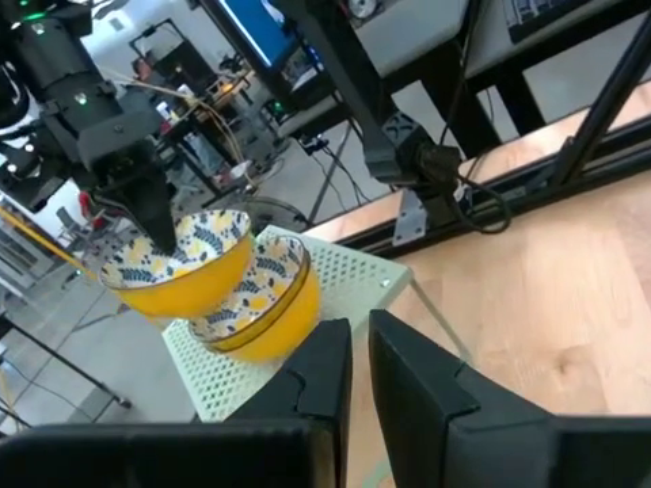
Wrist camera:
(1) What's the depth to the spot at (267, 179)? Tell me briefly.
Solution: I'd say 4068 millimeters.
(2) Estimate depth: the spot at (34, 358). Tell me briefly.
Solution: About 3343 millimeters.
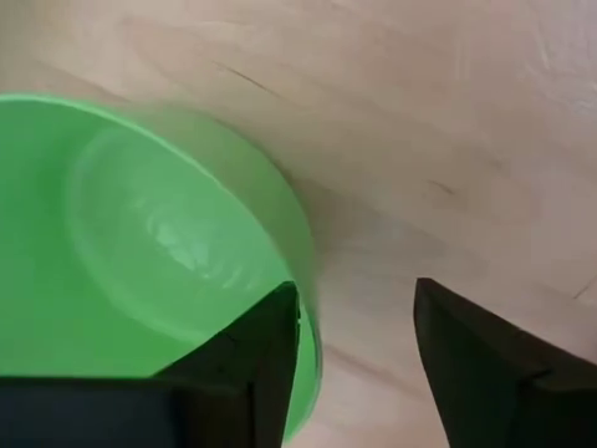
(3) What's the depth to the spot at (386, 352)? Tell me briefly.
Solution: I'd say 150 millimeters.
(4) Estimate depth: the spot at (542, 310). Tell me briefly.
Solution: About 121 millimeters.
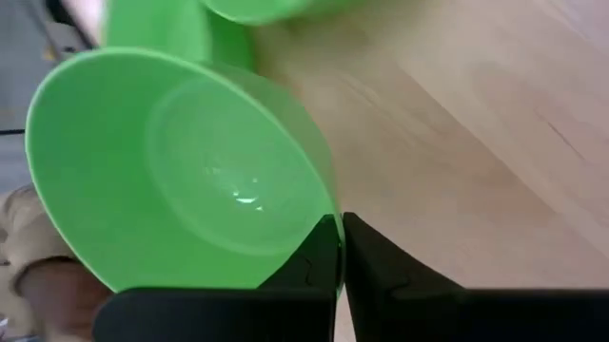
(5) What's the depth to the spot at (304, 249)? Tell me briefly.
Solution: I'd say 77 millimeters.
(6) Estimate depth: the spot at (46, 194). Tell me briefly.
Solution: About 123 millimeters.
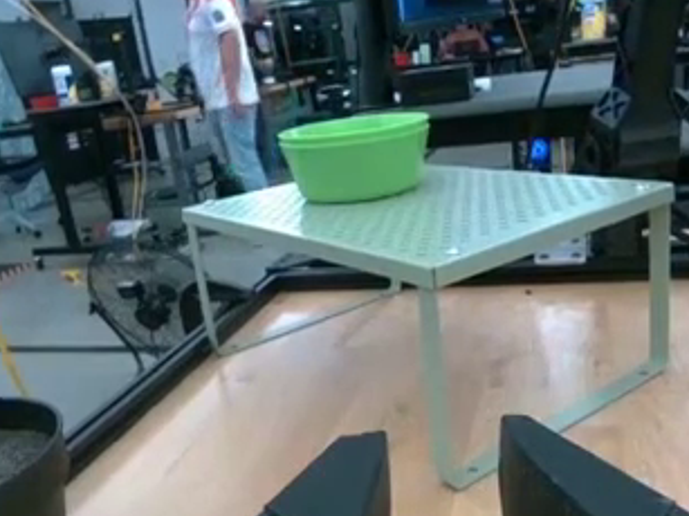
(7) What's the depth to the spot at (25, 30)? Tell me briefly.
Solution: I'd say 3644 millimeters.
(8) Estimate depth: the spot at (232, 312). Tell me briefly.
Solution: About 737 millimeters.
